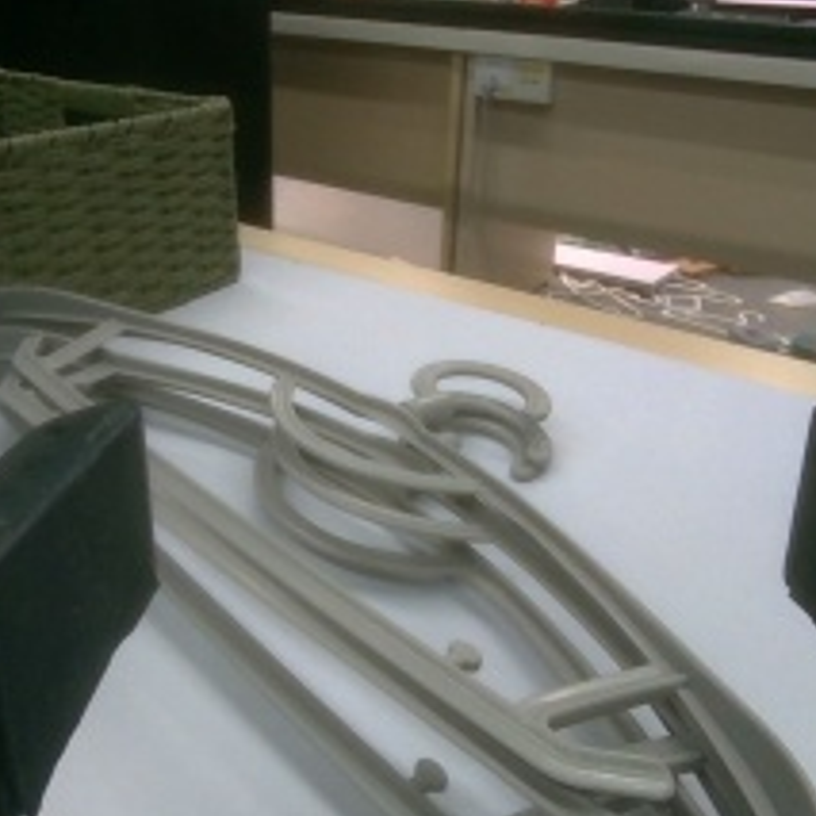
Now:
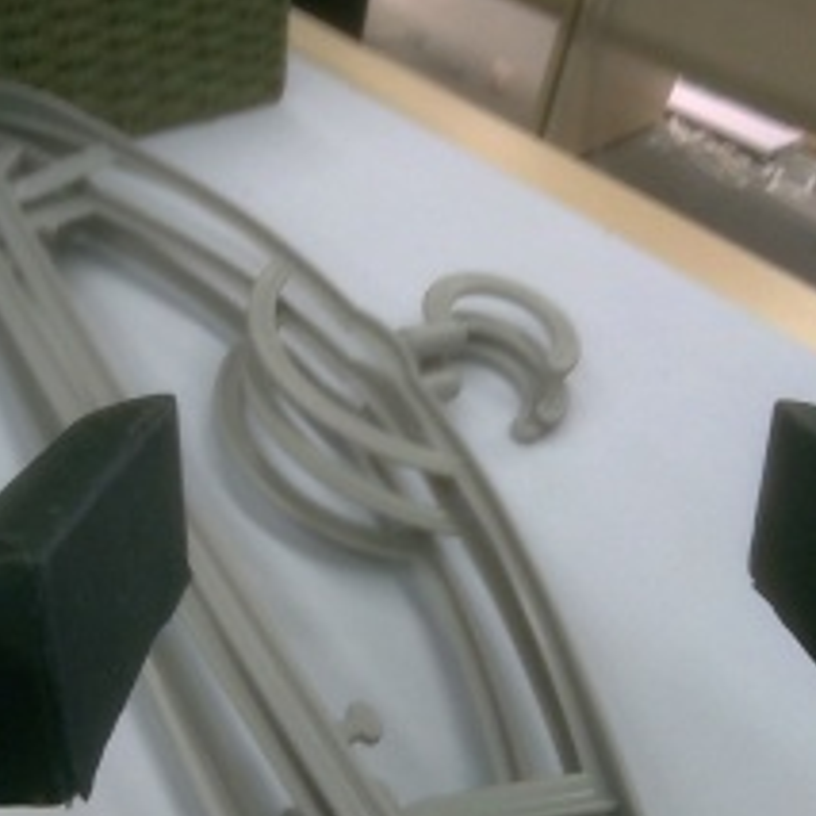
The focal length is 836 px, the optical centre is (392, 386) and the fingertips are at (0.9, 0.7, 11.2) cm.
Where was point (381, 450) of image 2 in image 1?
[413, 485]
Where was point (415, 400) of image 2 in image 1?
[428, 447]
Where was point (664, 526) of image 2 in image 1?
[666, 519]
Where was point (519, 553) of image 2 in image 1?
[551, 533]
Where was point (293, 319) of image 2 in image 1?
[308, 417]
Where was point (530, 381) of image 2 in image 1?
[515, 436]
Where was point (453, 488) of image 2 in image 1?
[479, 504]
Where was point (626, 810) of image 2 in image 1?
[697, 678]
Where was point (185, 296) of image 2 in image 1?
[208, 427]
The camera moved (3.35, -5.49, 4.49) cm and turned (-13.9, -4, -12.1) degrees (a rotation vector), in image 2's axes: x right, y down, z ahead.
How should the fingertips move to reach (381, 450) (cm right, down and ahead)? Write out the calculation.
Same point in image 1: (413, 485)
Lens distortion: small
With the camera's turn undone = (413, 485) rotated by (13.9, 4, 12.1) degrees = (472, 291)
Parallax in y = 291 − 450 = -159 px
Pixels from centre = 291 − 386 = -95 px
Depth = (focal length × move down − pixels from centre × move ahead) / parallax = (836 × (-5.49) − (-95) × 4.49) / (-159) = (-4589.64 − (-426.55)) / (-159) = -4163.09 / (-159) = 26.2 cm
Right of the camera = (x − centre x) × depth / focal length = (381 − 392) × 26.2 / 836 = -0.3 cm
Down from the camera = (y − centre y) × depth / focal length = (450 − 386) × 26.2 / 836 = 2.0 cm
From the fingertips = (right, down, depth) − fingertips = (-0.3, 2.0, 26.2) − (0.9, 0.7, 11.2) = (-1.2, 1.3, 15.0) cm
Between the fingers? no
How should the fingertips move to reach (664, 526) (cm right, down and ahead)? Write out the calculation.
Same point in image 1: (666, 519)
Lens distortion: small
With the camera's turn undone = (666, 519) rotated by (13.9, 4, 12.1) degrees = (713, 378)
Parallax in y = 378 − 526 = -148 px
Pixels from centre = 378 − 386 = -8 px
Depth = (focal length × move down − pixels from centre × move ahead) / parallax = (836 × (-5.49) − (-8) × 4.49) / (-148) = (-4589.64 − (-35.92)) / (-148) = -4553.72 / (-148) = 30.8 cm
Right of the camera = (x − centre x) × depth / focal length = (664 − 392) × 30.8 / 836 = 10.0 cm
Down from the camera = (y − centre y) × depth / focal length = (526 − 386) × 30.8 / 836 = 5.2 cm
From the fingertips = (right, down, depth) − fingertips = (10.0, 5.2, 30.8) − (0.9, 0.7, 11.2) = (9.1, 4.5, 19.6) cm
Between the fingers? no
